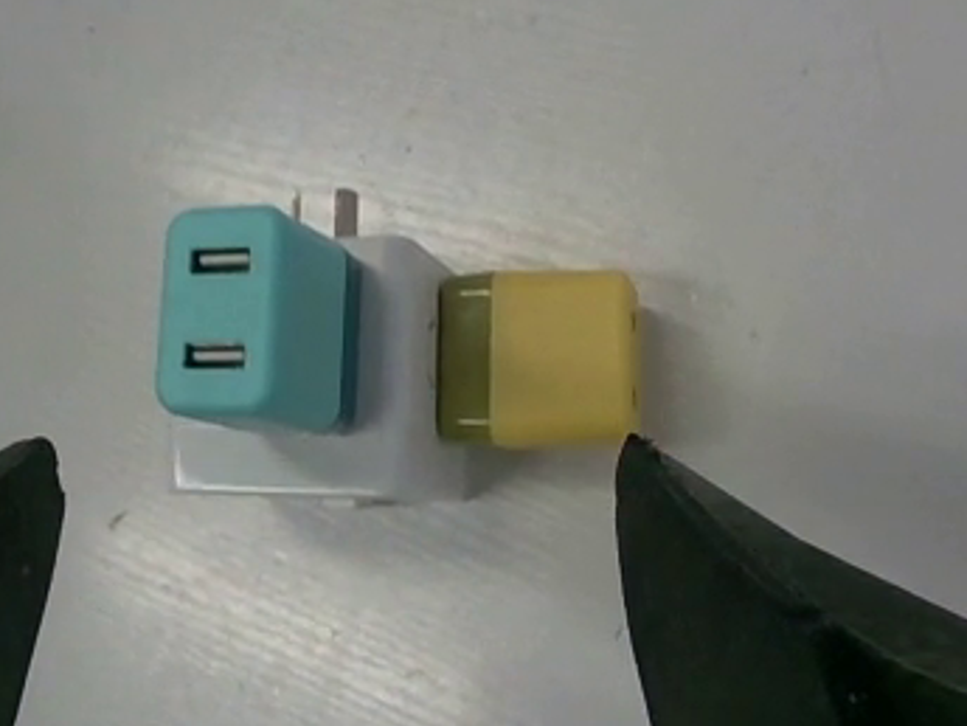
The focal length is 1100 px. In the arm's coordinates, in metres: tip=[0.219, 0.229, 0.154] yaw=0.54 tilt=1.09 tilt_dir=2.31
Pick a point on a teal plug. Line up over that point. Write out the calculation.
Teal plug: at (262, 322)
Where the gripper would land: (556, 499)
Error right in the picture ≈ -0.032 m
Error up in the picture ≈ 0.030 m
Picture right, in the arm's axes = (cos(yaw), sin(yaw)) = (cos(0.54), sin(0.54)) = (0.858, 0.514)
Picture up, in the arm's axes = (-sin(yaw), cos(yaw)) = (-0.514, 0.858)
Move = error right * picture right + error up * picture up = -0.032 * (0.858, 0.514) + 0.030 * (-0.514, 0.858) = (-0.043, 0.009) m
Goal = tip + move = (0.219, 0.229) + (-0.043, 0.009) = (0.176, 0.238) m
Distance to move = sqrt((-0.043)^2 + 0.009^2) = 0.044 m
Lined up before moving (within 0.02 m)? 0.044 >= 0.02, so no
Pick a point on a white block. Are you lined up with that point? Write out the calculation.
White block: at (400, 465)
Where the gripper would land: (556, 499)
Error right in the picture ≈ -0.023 m
Error up in the picture ≈ 0.007 m
Picture right, in the arm's axes = (cos(yaw), sin(yaw)) = (cos(0.54), sin(0.54)) = (0.858, 0.514)
Picture up, in the arm's axes = (-sin(yaw), cos(yaw)) = (-0.514, 0.858)
Move = error right * picture right + error up * picture up = -0.023 * (0.858, 0.514) + 0.007 * (-0.514, 0.858) = (-0.023, -0.006) m
Goal = tip + move = (0.219, 0.229) + (-0.023, -0.006) = (0.196, 0.223) m
Distance to move = sqrt((-0.023)^2 + (-0.006)^2) = 0.024 m
Lined up (within 0.02 m)? 0.024 >= 0.02, so no
